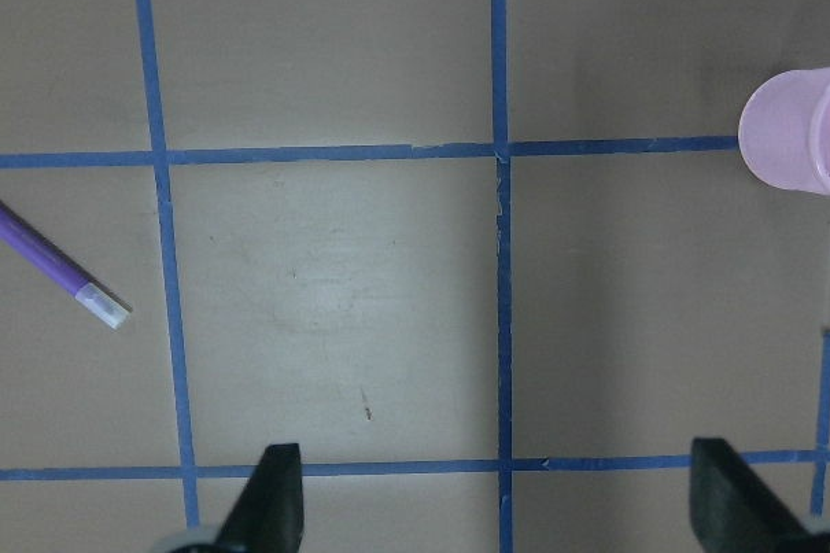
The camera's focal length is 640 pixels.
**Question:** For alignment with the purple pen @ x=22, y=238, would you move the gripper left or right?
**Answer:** Left

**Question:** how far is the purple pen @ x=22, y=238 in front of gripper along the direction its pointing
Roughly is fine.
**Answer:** About 11 inches

